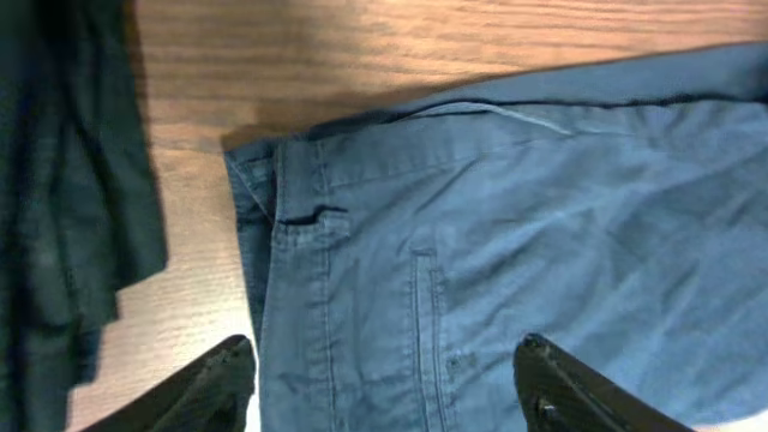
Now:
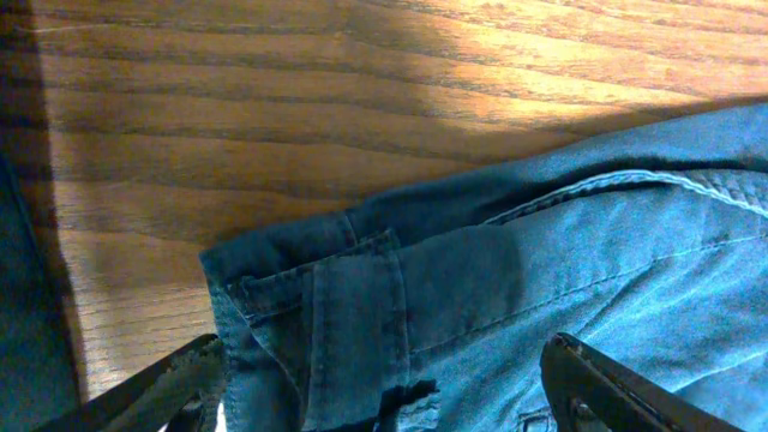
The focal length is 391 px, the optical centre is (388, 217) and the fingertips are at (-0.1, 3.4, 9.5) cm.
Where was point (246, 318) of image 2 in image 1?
[248, 185]
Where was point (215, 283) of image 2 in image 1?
[231, 164]
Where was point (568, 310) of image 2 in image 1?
[425, 177]
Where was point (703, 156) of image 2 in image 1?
[516, 98]
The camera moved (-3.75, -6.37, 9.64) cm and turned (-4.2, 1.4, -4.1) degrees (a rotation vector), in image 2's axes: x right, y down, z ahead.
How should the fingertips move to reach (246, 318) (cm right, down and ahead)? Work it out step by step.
Match in image 1: (248, 185)
Lens distortion: small
Without the rotation = (248, 185) rotated by (4.2, -1.4, 4.1) degrees = (239, 145)
Parallax in y = 145 - 318 = -173 px
Pixels from centre = 145 - 217 = -72 px
Depth = (focal length · move down - pixels from centre · move ahead) / parallax = (391 · (-6.37) - (-72) · 9.64) / (-173) = (-2490.67 - (-694.08)) / (-173) = -1796.59 / (-173) = 10.4 cm
Right of the camera = (x - centre x) · depth / focal length = (246 - 388) · 10.4 / 391 = -3.8 cm
Down from the camera = (y - centre y) · depth / focal length = (318 - 217) · 10.4 / 391 = 2.7 cm
From the fingertips = (right, down, depth) - fingertips = (-3.8, 2.7, 10.4) - (-0.1, 3.4, 9.5) = (-3.7, -0.7, 0.9) cm
If I closed now, would that point be between the fingertips? maybe
